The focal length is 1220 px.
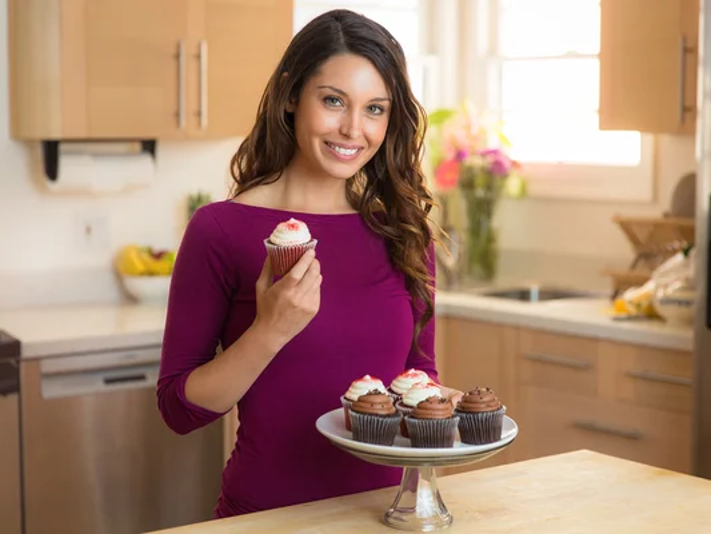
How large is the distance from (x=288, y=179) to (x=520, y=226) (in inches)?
112

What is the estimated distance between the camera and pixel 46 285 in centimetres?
401

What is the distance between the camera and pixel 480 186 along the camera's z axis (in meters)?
4.65

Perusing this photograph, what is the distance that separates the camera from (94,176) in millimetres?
3931

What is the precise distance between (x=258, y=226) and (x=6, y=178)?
2.07m

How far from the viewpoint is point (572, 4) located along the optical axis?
15.2 ft

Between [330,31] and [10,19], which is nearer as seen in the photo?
[330,31]

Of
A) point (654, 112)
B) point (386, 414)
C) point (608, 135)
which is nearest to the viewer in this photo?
point (386, 414)

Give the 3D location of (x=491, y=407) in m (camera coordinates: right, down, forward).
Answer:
(0.20, 0.20, 1.78)

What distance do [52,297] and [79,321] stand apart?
0.37 meters

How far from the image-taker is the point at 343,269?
2.10 meters

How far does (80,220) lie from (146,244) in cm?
26

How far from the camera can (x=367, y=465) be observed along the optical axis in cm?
206

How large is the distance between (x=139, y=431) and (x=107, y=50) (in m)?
1.14

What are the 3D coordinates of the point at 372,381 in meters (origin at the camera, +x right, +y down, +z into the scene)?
(0.03, 0.18, 1.88)

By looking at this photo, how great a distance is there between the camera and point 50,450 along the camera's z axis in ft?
11.1

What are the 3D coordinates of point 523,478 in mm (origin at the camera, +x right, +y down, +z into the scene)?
(285, 359, 2071)

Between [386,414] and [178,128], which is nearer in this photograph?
[386,414]

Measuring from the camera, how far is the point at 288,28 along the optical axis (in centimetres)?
404

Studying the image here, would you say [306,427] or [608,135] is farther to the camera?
[608,135]

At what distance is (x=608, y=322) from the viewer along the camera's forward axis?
3.70 m

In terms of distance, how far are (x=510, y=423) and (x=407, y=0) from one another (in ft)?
10.6

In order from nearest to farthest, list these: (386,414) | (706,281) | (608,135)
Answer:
(386,414) < (706,281) < (608,135)
